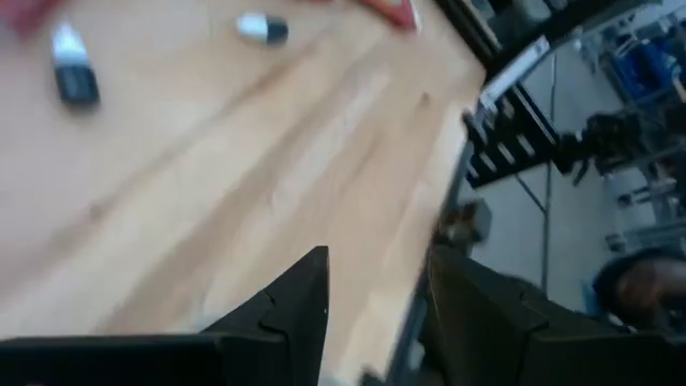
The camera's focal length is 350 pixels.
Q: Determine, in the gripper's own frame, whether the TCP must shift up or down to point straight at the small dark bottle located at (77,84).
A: Up.
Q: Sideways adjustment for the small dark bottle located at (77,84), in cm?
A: Left by 15.9 cm.
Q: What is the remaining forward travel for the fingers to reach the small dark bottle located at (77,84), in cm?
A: 10.3 cm.
